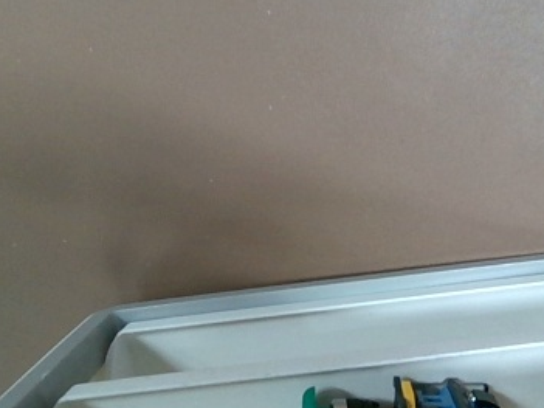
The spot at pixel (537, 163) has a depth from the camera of 295 mm.
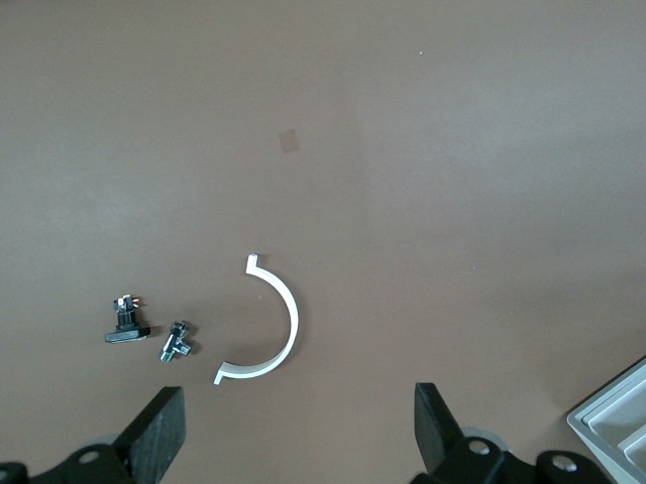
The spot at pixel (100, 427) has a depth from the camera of 593 mm.
